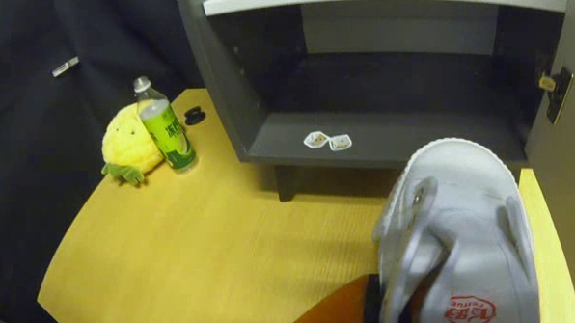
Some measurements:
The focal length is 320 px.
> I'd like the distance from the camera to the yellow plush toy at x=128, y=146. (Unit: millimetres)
I'd say 560 mm.
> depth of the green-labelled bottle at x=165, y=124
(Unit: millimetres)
I'd say 515 mm.
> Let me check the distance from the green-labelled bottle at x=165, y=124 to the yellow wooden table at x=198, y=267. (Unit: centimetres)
About 26.5 cm, straight-line.
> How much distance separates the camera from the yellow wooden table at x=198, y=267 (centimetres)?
42.8 cm from the camera.
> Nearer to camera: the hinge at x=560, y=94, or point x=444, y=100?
It's the hinge at x=560, y=94.
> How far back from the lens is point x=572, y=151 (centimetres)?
That's 17.9 cm.
